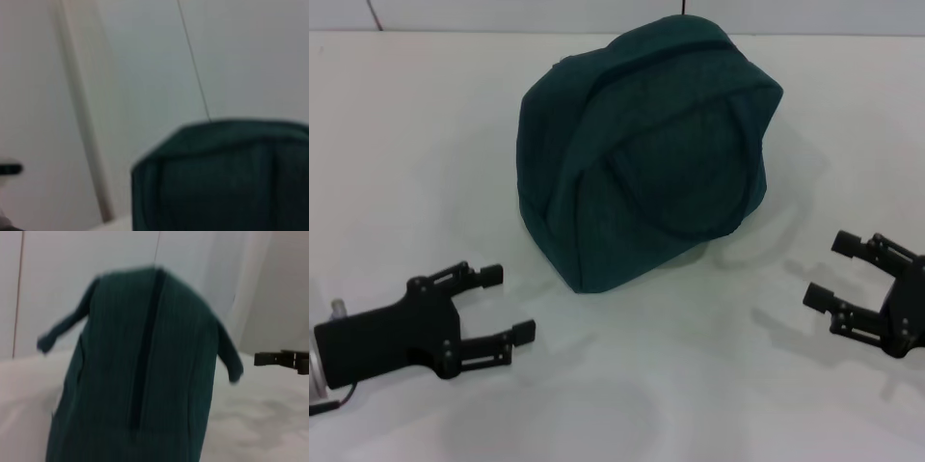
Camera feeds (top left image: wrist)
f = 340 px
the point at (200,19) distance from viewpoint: 69.9 cm
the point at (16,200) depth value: 126.5 cm
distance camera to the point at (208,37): 69.3 cm
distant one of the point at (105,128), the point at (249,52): the point at (105,128)
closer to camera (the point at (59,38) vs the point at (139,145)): the point at (139,145)
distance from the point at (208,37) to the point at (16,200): 96.2 cm
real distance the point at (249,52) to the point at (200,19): 13.7 cm
